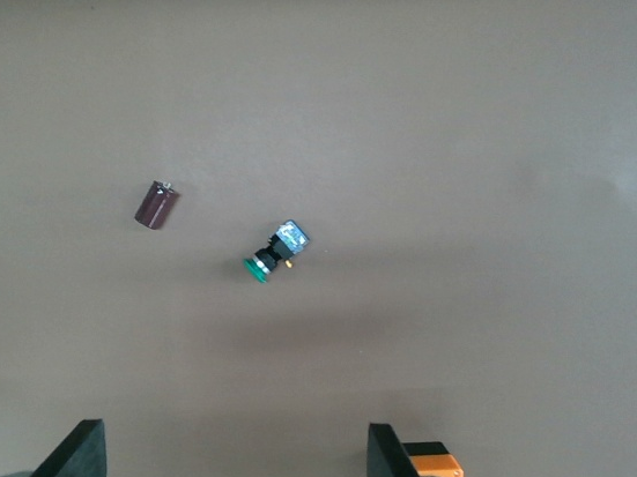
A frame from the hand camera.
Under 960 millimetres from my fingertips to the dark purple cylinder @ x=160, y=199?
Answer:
yes
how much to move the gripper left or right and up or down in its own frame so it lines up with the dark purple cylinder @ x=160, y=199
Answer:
113 millimetres left / 100 millimetres up
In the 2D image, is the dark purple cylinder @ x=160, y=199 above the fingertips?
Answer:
yes
